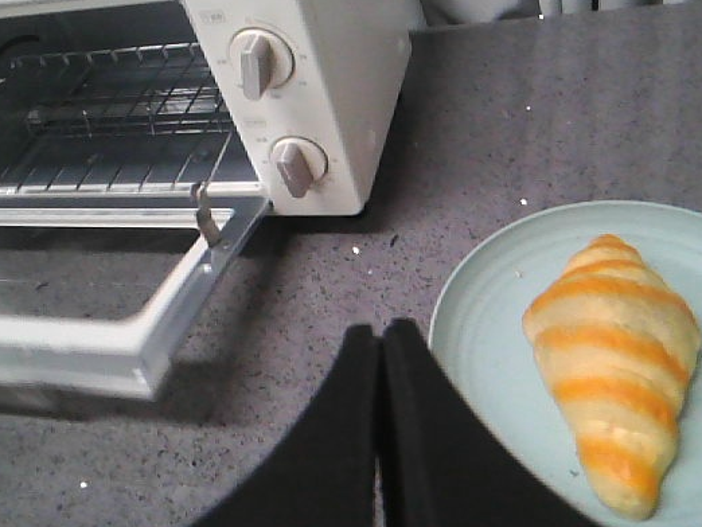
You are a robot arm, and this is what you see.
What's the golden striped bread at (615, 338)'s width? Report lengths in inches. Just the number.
3
